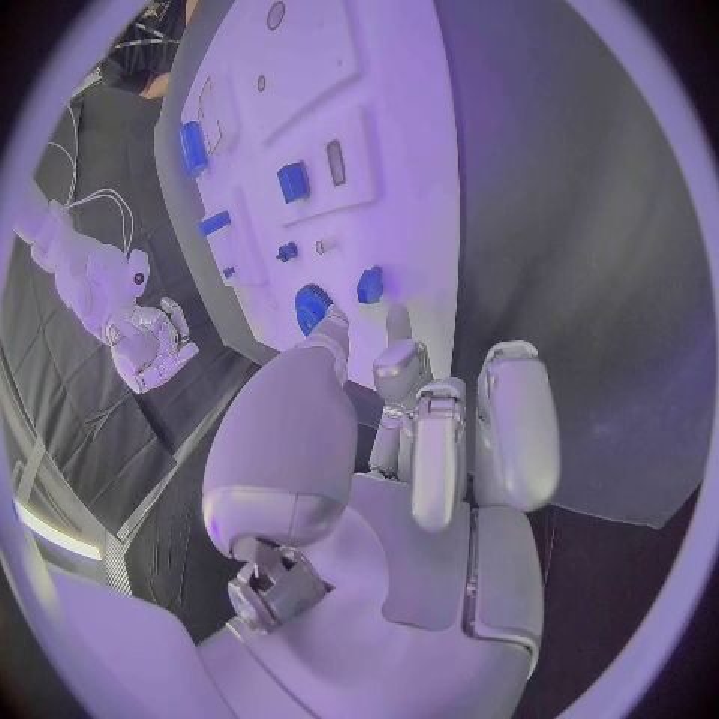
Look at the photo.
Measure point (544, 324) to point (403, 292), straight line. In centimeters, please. 10.2 centimeters
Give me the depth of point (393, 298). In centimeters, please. 15.5 centimeters
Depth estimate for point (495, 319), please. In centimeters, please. 12.0 centimeters
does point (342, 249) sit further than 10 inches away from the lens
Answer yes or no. No
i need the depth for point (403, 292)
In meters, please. 0.147 meters
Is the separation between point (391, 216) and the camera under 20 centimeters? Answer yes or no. Yes
